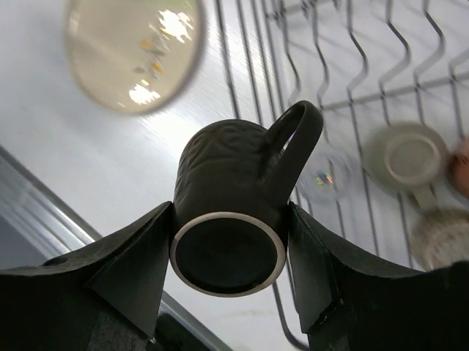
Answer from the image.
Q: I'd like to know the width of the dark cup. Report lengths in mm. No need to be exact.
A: The width across the dark cup works out to 56 millimetres.
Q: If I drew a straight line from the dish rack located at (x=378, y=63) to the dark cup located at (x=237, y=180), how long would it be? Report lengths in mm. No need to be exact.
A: The direct distance between the dish rack located at (x=378, y=63) and the dark cup located at (x=237, y=180) works out to 258 millimetres.
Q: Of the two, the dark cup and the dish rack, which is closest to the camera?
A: Out of the dark cup and the dish rack, closest to the camera is the dark cup.
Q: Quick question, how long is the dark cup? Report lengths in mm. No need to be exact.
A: The longest measurement of the dark cup is around 92 millimetres.
